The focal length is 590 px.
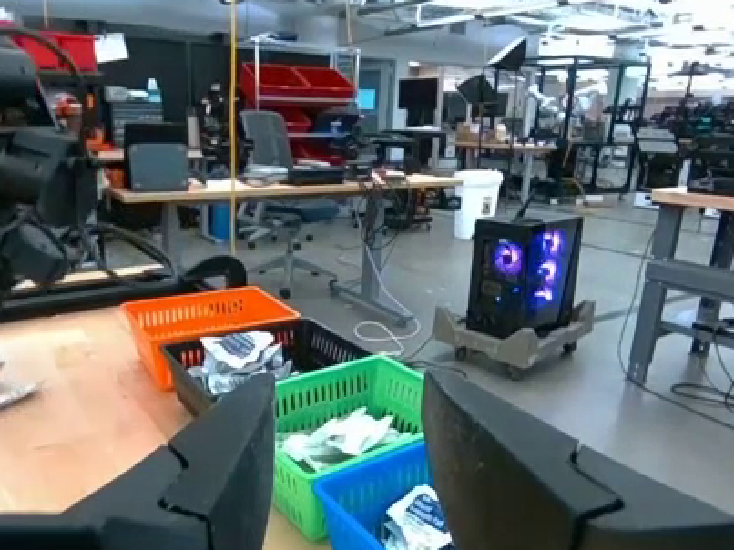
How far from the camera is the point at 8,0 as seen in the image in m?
3.901

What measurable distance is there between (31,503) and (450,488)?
36.4cm

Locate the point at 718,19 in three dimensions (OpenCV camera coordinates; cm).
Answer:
(268.1, -197.2, 497.4)

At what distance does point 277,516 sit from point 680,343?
9.504 feet

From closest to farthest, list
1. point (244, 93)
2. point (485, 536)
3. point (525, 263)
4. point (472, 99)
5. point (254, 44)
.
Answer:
point (485, 536) < point (525, 263) < point (244, 93) < point (254, 44) < point (472, 99)

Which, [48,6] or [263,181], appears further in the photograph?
[48,6]

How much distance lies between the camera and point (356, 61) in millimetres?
4728

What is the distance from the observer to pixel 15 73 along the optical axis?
0.466 metres

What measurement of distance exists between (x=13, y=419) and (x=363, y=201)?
2.902 meters

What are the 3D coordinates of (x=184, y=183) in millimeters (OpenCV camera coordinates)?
(-698, -352, 2196)

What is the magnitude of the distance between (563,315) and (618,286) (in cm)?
110.8

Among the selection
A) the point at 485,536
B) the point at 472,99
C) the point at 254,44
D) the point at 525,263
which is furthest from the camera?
the point at 472,99

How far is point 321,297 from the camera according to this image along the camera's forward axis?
312.1 cm

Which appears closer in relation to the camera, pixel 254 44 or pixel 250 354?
pixel 250 354

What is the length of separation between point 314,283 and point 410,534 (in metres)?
3.063

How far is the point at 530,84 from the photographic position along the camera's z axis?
16.645ft

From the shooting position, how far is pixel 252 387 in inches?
3.69

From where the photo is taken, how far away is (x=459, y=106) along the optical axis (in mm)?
5050

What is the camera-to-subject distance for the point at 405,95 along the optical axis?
15.661ft

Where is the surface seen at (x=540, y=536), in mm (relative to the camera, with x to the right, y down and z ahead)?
(19, 29, 68)

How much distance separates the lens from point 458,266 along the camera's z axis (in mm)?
3892

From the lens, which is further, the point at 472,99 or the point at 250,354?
the point at 472,99

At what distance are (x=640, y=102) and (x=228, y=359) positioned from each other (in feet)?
16.598
